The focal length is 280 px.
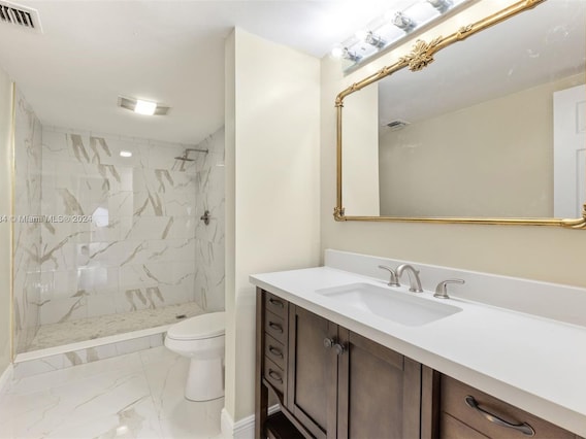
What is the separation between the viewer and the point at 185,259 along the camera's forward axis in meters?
3.95

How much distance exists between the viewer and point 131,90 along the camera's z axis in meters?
2.28

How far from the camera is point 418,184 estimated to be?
4.62 feet

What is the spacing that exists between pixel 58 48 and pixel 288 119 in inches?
57.7

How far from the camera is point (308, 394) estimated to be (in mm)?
1185

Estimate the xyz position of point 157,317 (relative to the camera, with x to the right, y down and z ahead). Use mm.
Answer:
(-1630, 1181, 3394)

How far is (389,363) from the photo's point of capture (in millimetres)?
853

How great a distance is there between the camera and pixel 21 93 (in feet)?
7.55

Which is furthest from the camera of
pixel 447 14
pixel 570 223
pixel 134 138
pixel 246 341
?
pixel 134 138

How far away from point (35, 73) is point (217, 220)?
194cm

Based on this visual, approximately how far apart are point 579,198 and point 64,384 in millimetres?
3197

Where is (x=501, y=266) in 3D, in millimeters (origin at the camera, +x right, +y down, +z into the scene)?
(789, 177, 1084)

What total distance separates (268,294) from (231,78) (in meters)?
1.22

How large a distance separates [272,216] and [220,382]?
4.32 ft

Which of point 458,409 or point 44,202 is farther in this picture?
point 44,202

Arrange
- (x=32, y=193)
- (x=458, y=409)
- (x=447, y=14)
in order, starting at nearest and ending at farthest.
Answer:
(x=458, y=409) → (x=447, y=14) → (x=32, y=193)

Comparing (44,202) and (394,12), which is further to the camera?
(44,202)

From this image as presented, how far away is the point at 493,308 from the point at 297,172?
123 cm

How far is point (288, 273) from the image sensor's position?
162cm

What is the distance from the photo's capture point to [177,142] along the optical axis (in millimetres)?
3837

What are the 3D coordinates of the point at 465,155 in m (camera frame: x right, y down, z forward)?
(0.73, -0.27, 1.21)

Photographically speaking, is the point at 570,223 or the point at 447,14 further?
the point at 447,14

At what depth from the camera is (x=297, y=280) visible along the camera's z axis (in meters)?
1.46
